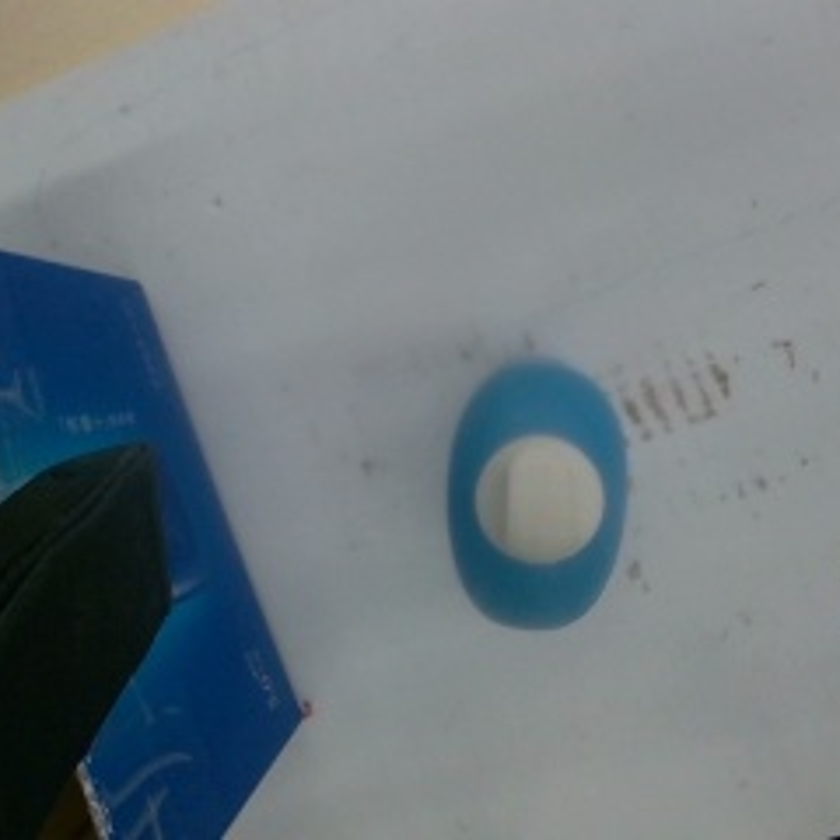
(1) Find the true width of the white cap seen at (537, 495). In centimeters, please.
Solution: 3.2
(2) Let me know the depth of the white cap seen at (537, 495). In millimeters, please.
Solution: 191
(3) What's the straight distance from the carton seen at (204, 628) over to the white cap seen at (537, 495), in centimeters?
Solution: 21.0
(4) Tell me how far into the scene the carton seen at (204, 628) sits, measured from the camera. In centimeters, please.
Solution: 34.0
